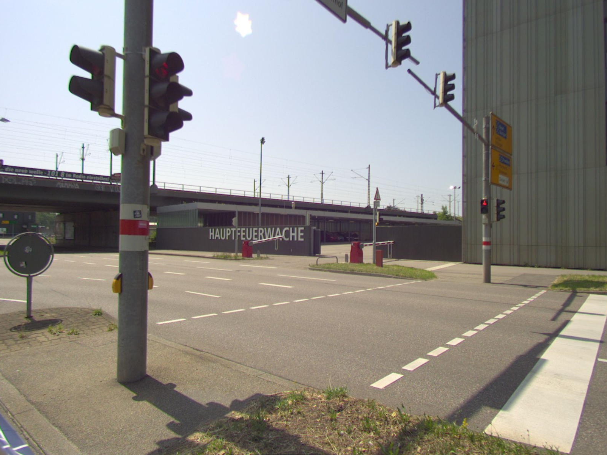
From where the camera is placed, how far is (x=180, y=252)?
40.2 m

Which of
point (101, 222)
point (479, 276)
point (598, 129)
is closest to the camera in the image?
point (479, 276)

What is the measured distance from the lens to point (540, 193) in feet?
65.2

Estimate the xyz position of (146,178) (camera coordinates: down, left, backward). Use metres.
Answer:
(-0.46, 1.53, -3.62)

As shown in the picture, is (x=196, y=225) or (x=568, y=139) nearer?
(x=568, y=139)

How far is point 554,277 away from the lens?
52.0 feet

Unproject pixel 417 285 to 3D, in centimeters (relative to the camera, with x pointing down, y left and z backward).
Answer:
(201, -406, -1375)

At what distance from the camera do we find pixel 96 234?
52132 millimetres

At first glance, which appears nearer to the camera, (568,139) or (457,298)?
(457,298)

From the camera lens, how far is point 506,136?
608 inches

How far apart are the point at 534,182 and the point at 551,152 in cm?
159

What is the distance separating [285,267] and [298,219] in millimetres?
29085

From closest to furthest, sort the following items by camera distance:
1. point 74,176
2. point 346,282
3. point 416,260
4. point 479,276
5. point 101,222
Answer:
point 346,282 < point 479,276 < point 416,260 < point 74,176 < point 101,222

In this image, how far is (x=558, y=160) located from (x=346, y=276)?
12361 mm

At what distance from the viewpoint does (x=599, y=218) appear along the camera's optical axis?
18377mm

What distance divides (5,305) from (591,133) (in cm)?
2357

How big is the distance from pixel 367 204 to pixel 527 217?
54.1 metres

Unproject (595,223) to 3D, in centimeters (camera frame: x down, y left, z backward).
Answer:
(-18, -1382, -1848)

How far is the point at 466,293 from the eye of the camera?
1142cm

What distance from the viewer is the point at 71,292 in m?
9.87

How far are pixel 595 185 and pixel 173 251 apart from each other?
3698 centimetres

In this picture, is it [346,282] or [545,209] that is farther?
[545,209]

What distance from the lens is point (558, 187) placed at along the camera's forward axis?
765 inches
